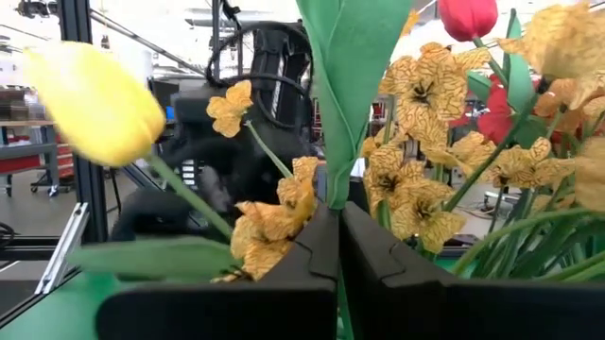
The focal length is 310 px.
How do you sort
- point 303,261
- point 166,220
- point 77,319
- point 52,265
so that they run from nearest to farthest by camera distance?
point 303,261
point 166,220
point 77,319
point 52,265

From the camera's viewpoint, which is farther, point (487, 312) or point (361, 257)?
point (361, 257)

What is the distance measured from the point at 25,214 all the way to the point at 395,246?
14.220 feet

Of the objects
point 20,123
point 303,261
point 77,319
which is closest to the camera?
point 303,261

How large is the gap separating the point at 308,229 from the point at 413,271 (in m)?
0.030

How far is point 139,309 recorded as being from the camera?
0.034m

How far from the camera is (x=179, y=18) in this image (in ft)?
15.841

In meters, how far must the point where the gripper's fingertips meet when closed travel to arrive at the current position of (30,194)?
5.249

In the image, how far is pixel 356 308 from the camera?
78mm

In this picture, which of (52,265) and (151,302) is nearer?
(151,302)

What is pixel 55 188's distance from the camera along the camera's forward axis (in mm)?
4097

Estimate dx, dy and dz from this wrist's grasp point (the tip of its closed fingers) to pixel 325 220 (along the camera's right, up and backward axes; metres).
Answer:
(-0.004, 0.003, 0.022)

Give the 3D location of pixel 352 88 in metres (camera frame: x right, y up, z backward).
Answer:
(0.016, 0.025, -0.098)

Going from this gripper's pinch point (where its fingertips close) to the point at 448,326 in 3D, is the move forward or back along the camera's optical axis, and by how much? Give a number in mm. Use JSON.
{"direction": "back", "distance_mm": 72}

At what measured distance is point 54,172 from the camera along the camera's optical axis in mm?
4094

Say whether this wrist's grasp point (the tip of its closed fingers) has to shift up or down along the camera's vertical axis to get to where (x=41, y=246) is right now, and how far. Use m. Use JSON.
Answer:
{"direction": "down", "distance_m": 0.133}

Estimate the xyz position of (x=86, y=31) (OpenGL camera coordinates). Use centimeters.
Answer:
(-36.6, 23.0, -51.9)

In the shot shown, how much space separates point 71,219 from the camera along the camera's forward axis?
528 mm

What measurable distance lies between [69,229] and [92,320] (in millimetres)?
200

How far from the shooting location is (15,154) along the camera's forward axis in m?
3.502

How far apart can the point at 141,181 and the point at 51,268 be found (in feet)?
0.607

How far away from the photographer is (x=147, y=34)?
186.66 inches

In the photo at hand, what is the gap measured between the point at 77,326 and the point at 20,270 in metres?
0.244

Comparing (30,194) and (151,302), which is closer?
(151,302)

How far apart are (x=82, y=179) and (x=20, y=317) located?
227 mm

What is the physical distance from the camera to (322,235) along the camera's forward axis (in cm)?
7.7

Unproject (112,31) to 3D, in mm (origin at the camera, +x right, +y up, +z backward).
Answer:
(-2852, 2052, -4620)
